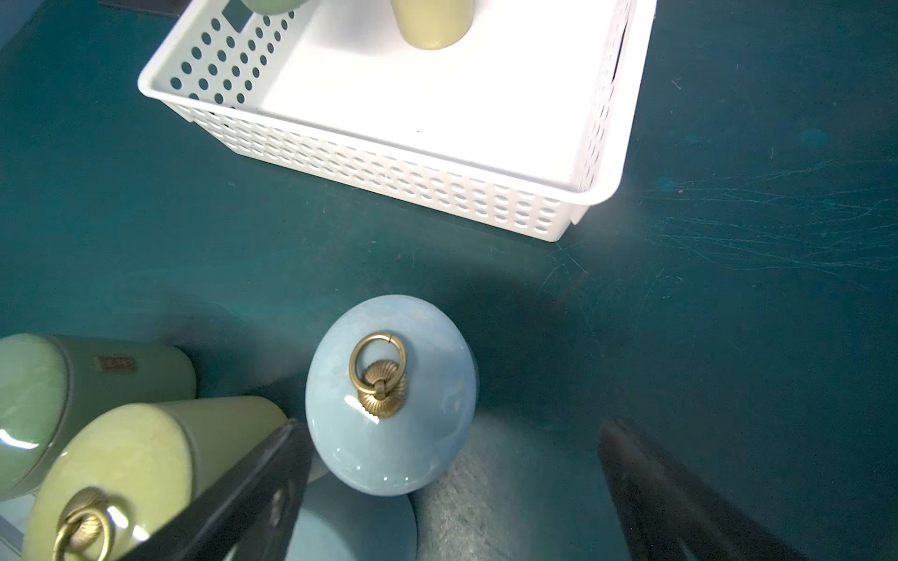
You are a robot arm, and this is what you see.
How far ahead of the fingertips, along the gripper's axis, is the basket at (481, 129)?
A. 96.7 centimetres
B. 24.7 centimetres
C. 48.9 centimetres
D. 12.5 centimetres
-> B. 24.7 centimetres
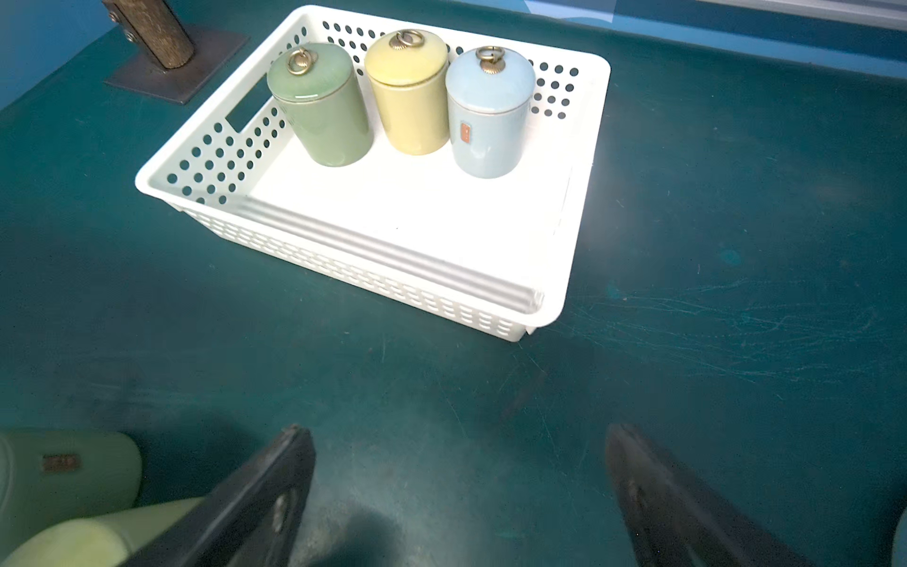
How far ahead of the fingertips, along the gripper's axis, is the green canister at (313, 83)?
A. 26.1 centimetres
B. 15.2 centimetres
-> A. 26.1 centimetres
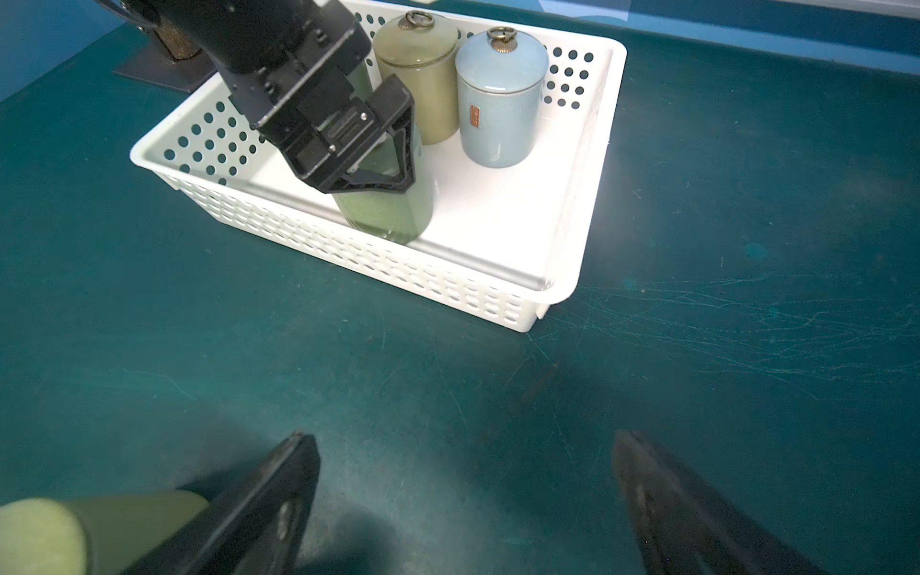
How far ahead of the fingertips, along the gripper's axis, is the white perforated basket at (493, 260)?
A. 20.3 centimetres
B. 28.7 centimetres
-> A. 20.3 centimetres
